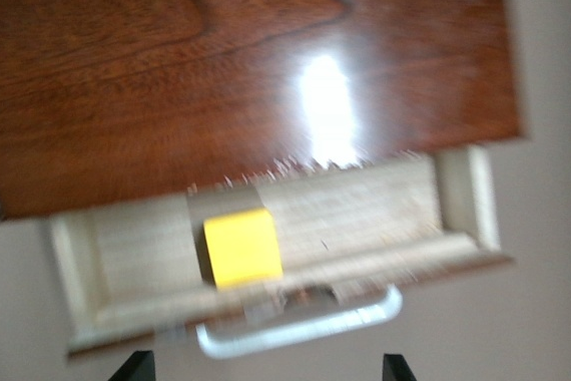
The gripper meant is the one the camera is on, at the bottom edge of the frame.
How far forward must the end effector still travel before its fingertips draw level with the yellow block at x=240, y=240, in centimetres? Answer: 15.1
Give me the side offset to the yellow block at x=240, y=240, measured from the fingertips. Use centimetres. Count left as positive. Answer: 3.3
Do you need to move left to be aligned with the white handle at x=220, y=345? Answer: Yes.
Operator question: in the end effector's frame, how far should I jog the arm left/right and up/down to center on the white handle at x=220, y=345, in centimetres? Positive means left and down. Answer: [4.8, 5.2]
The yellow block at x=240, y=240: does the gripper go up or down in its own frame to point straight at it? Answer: up
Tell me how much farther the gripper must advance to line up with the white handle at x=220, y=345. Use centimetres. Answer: 13.3
